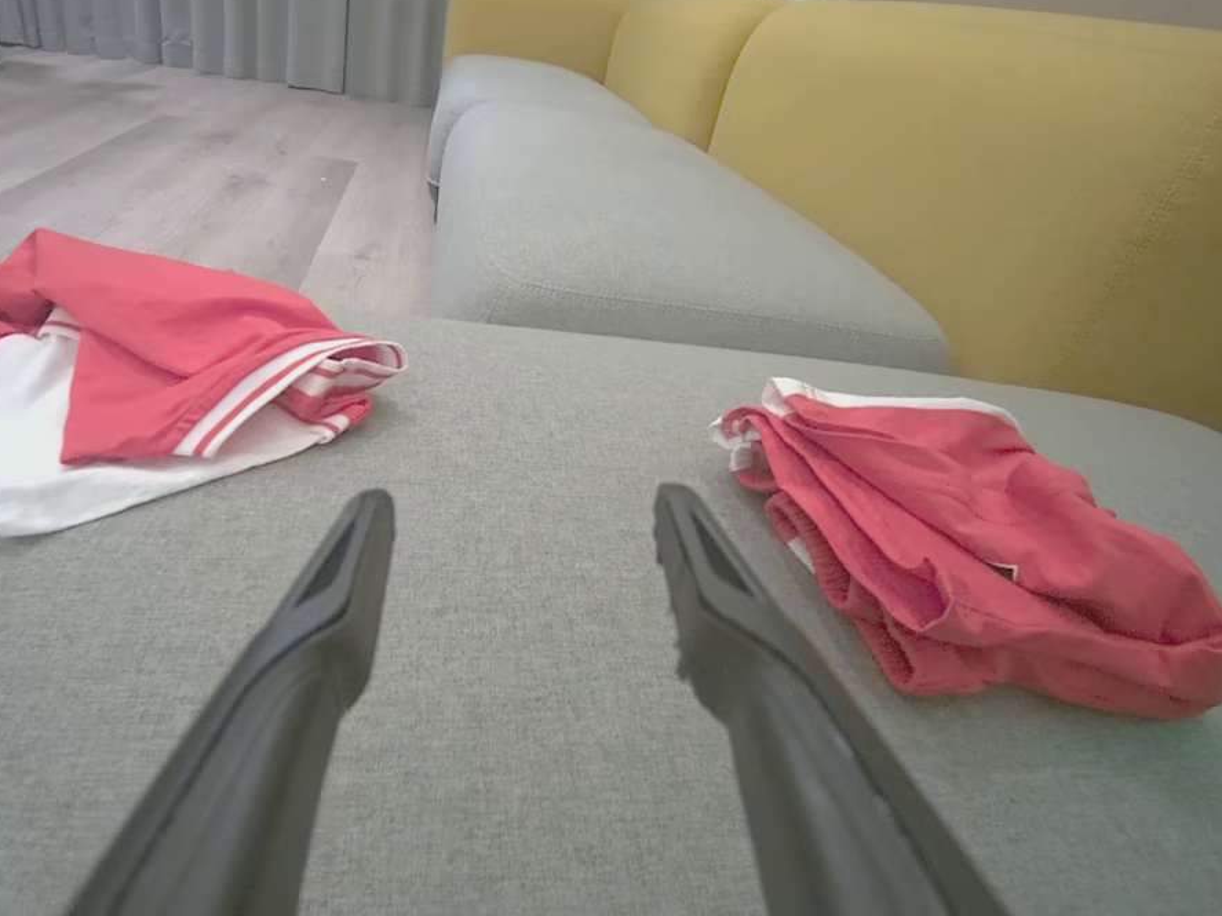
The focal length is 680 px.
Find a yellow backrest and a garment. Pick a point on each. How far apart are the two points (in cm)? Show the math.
Yellow backrest: pixel (1109, 181), depth ≈ 64.1 cm
Garment: pixel (993, 580), depth ≈ 22.1 cm
Offset across the image ≈ 52.6 cm
Depth offset = 64.1 - 22.1 = 42.0 cm
Distance = √(offset across the image² + depth offset²) = √(52.6² + 42.0²) = 67.3 cm
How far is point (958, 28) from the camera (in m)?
0.895
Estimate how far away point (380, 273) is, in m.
1.513
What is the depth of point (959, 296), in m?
0.804
